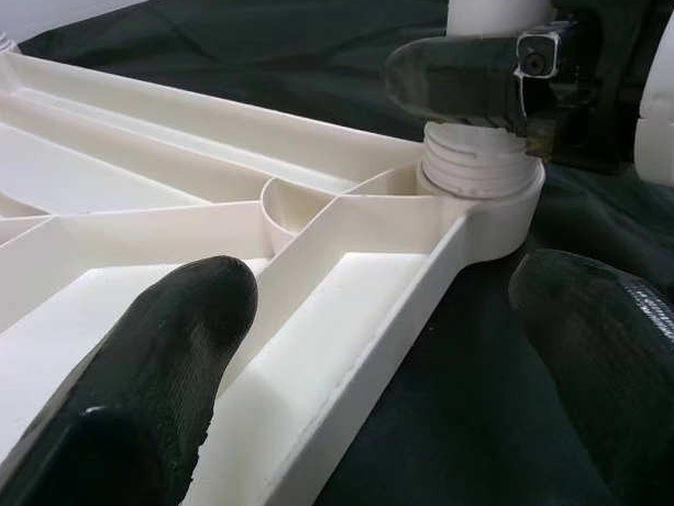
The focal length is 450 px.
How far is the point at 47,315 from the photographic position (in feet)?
0.579

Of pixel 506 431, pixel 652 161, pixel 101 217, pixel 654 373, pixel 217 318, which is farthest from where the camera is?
pixel 101 217

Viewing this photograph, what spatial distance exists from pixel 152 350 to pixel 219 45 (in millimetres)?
414

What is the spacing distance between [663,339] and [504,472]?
8.5cm

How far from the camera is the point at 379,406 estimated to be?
14.8 centimetres

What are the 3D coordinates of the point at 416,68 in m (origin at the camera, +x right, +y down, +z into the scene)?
(0.023, -0.053, 0.128)

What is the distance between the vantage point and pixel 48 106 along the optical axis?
28.7 centimetres

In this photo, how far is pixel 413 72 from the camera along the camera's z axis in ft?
0.425

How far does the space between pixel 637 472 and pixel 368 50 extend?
36.7 cm

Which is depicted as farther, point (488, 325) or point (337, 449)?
point (488, 325)

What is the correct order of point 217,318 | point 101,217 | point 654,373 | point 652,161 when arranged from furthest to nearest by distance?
point 101,217, point 652,161, point 217,318, point 654,373

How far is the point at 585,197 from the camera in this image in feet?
0.642

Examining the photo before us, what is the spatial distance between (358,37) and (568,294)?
1.238 feet

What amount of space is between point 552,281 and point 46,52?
0.474 m

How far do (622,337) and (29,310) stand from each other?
0.200m

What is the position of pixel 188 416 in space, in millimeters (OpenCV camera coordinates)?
(-23, 25, 69)

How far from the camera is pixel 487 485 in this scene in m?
0.126

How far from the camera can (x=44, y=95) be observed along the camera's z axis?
1.034 feet

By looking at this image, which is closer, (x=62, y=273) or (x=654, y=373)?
(x=654, y=373)

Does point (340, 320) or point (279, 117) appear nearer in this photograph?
point (340, 320)

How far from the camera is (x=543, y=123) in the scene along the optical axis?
109mm

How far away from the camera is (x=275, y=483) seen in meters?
0.090

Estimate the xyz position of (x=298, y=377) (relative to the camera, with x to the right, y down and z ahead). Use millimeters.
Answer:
(-12, 38, 137)
